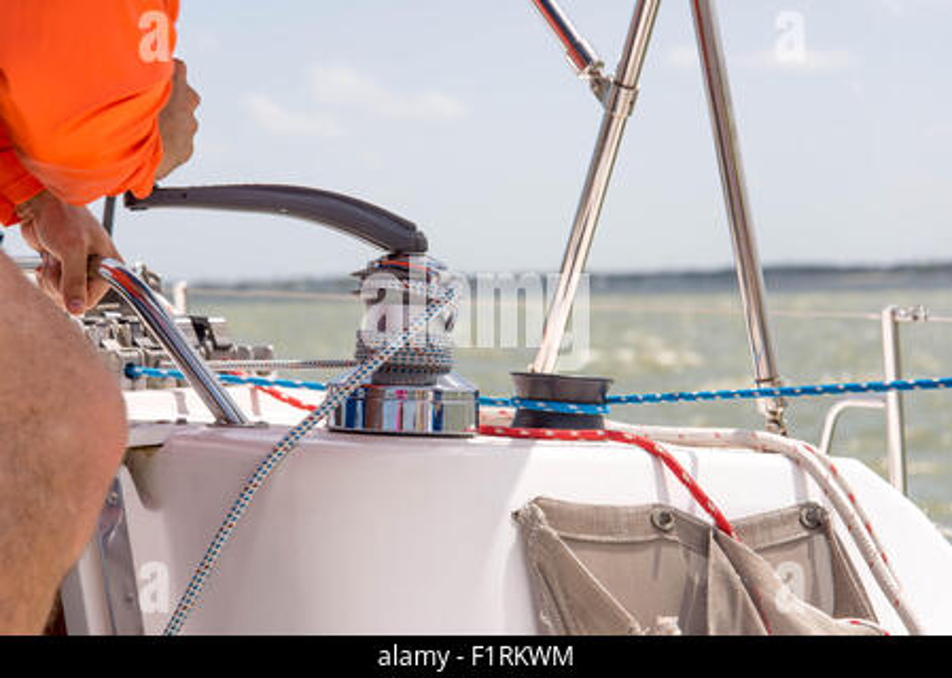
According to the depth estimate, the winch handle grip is 5 ft from the camera.
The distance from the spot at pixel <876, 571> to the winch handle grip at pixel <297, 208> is 2 ft.
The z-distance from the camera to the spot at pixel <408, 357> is 5 ft.
